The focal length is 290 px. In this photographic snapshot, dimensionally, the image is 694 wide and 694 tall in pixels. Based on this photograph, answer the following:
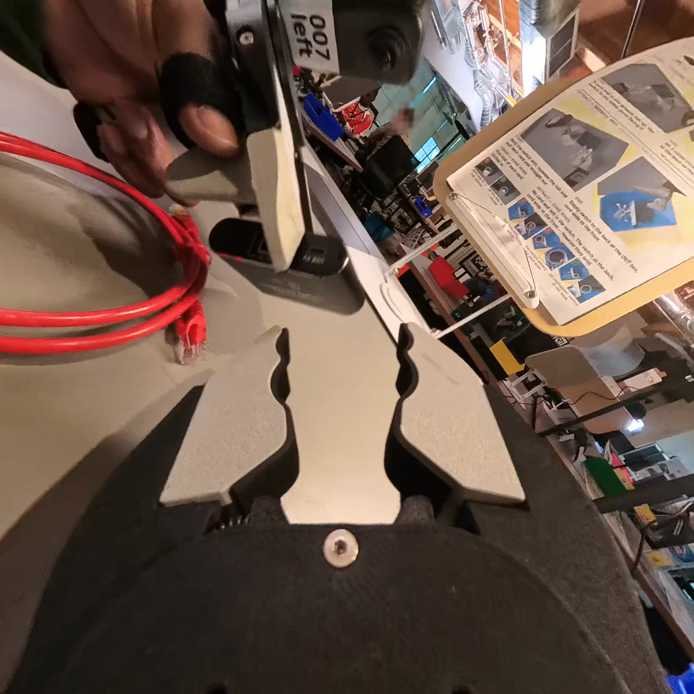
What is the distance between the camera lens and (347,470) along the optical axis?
0.681 feet

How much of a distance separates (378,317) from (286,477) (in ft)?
1.13

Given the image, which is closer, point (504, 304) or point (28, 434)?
point (28, 434)

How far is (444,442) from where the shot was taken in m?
0.07

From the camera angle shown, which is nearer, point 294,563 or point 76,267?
point 294,563

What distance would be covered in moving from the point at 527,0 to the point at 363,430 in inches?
183.33

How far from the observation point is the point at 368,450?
0.773 feet

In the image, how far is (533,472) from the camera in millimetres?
66

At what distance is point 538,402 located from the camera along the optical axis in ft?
6.23

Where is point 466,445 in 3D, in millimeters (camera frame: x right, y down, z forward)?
(30, 24, 72)

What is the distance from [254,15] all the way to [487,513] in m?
0.19

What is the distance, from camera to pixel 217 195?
128 mm

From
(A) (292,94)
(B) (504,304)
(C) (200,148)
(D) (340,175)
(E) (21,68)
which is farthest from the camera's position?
(D) (340,175)

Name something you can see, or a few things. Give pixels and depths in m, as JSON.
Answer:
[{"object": "round-cornered board", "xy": [563, 188], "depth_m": 0.399}, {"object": "coil", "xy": [112, 311], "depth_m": 0.128}]

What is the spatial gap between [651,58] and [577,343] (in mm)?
1247

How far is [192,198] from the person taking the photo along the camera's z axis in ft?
0.43

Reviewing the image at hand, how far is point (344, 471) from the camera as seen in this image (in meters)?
0.20

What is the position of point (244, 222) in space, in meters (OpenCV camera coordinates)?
(-0.052, -0.063, 0.148)
